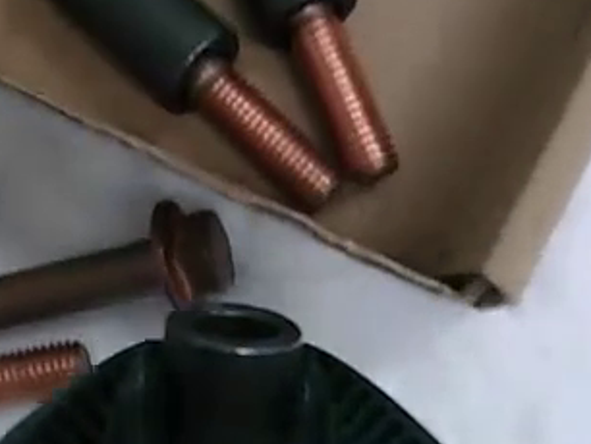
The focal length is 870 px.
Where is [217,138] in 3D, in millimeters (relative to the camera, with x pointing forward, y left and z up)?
(175, 16, 17)

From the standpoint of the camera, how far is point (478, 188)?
0.165 meters

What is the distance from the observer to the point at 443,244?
0.539 feet

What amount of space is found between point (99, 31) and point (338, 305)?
6.9 cm

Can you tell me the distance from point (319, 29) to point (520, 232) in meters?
0.060

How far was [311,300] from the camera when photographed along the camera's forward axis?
0.557ft

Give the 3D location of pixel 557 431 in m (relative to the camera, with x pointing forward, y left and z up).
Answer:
(0.157, -0.047, -0.038)

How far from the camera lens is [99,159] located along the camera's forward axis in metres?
0.184

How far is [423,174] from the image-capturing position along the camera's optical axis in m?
0.169

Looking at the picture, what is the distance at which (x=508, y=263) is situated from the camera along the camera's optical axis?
0.412ft

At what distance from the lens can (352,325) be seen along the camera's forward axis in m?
0.167

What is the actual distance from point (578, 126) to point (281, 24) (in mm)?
62

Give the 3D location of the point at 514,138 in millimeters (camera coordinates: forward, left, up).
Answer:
(162, -40, 15)

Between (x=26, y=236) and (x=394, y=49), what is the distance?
0.279ft

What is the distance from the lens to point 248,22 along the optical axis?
17.8cm

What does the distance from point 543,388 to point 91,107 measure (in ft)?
0.346

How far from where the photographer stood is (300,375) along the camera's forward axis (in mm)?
125

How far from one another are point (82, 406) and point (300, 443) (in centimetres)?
3.2
